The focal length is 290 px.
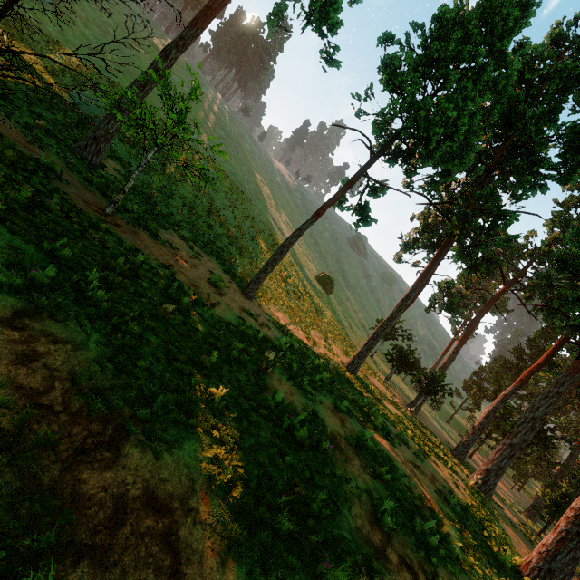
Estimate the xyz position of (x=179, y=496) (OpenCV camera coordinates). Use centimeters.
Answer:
(-137, 256, 360)

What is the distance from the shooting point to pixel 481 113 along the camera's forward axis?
16.0 meters

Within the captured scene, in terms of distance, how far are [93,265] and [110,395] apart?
3572 millimetres

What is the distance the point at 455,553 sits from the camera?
713 centimetres

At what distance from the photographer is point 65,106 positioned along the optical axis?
17234 mm

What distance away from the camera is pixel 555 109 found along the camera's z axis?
68.5 feet

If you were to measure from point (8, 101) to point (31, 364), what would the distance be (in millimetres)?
14546

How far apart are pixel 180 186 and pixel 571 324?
101 ft

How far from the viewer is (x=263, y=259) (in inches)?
1139

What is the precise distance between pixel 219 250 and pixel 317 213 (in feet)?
24.4

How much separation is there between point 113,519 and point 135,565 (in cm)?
46

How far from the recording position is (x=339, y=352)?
93.5 ft

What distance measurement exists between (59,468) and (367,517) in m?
5.76

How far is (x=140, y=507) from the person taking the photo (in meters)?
3.20

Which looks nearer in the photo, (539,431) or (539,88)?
(539,88)

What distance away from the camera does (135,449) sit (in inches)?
141

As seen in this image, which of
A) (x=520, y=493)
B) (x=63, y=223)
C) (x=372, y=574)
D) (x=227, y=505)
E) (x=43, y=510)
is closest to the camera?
(x=43, y=510)

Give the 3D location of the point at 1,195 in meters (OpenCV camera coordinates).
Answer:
(-5.66, -1.86, 5.68)

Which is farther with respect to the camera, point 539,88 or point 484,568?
point 539,88

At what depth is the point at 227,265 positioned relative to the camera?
19.3m

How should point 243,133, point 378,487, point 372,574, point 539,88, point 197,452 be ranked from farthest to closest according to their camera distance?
point 243,133 > point 539,88 > point 378,487 > point 372,574 > point 197,452

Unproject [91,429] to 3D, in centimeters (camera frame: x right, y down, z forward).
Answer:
(-232, 163, 340)

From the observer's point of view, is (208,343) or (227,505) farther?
(208,343)
